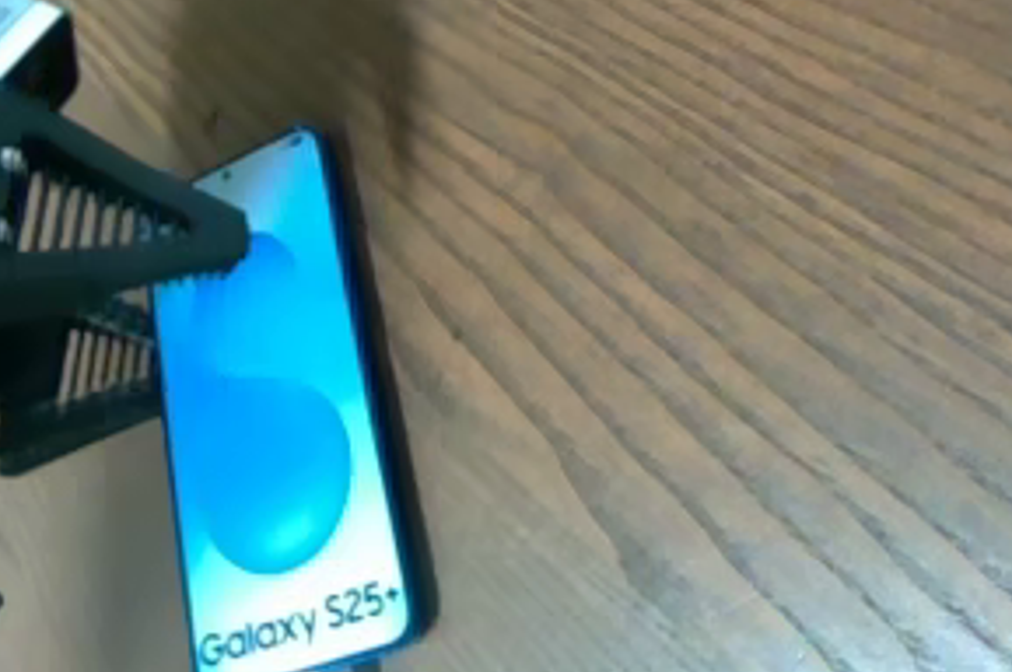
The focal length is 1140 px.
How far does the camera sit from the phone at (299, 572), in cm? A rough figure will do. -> 31 cm
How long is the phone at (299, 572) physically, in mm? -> 155 mm
